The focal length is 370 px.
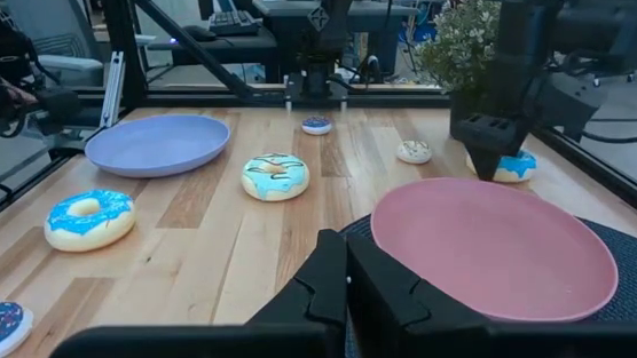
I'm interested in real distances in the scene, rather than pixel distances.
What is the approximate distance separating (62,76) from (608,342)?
1645 mm

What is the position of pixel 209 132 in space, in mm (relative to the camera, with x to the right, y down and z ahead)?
(-169, -72, 570)

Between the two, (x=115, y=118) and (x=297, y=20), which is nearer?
(x=115, y=118)

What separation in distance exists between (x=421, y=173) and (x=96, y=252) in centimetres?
38.6

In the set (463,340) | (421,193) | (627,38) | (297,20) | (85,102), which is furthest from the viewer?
(297,20)

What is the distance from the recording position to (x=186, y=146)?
54.8 cm

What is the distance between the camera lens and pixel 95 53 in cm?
185.4

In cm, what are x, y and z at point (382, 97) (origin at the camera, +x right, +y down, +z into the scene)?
(12.6, -16.2, 74.5)

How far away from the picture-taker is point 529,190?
46.4 cm

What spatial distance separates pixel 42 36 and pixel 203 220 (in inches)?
71.04

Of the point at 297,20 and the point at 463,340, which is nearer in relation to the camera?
the point at 463,340

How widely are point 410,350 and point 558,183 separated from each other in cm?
51.5

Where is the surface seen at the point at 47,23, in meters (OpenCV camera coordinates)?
(-1.239, -0.712, 1.650)

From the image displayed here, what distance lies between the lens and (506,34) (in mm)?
383

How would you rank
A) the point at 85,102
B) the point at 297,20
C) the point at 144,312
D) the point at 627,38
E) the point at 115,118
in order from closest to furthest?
the point at 144,312 < the point at 627,38 < the point at 115,118 < the point at 85,102 < the point at 297,20

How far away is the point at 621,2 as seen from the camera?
0.307 metres

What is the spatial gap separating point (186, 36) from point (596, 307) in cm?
70.2

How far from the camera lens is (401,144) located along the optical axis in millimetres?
549

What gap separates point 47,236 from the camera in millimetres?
334

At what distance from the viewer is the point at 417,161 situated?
1.710 ft

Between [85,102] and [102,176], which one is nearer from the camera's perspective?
[102,176]

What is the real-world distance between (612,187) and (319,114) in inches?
17.66

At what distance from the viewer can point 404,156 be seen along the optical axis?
0.528m
